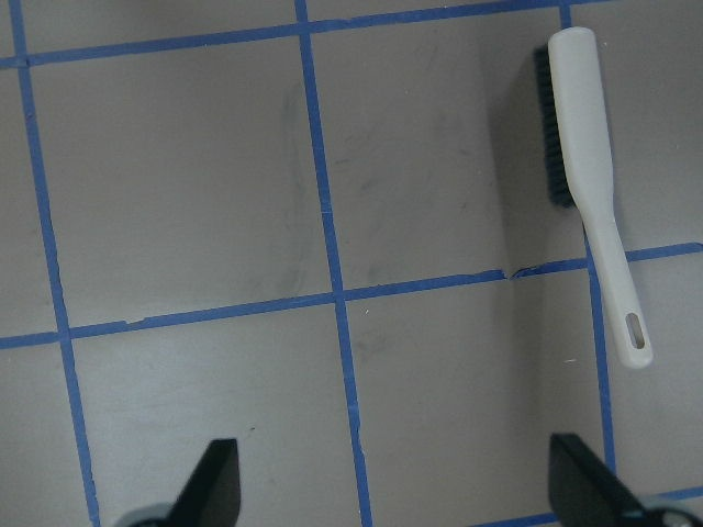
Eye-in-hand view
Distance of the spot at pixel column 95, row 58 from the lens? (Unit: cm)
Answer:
~44.0 cm
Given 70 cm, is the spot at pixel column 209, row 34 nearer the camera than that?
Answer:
yep
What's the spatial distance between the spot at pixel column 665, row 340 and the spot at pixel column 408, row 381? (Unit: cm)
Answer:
~25.1 cm
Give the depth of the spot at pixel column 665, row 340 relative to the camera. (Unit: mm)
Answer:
~486 mm
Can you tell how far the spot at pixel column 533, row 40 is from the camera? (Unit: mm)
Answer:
~462 mm
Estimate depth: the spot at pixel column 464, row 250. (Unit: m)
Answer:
~0.469 m
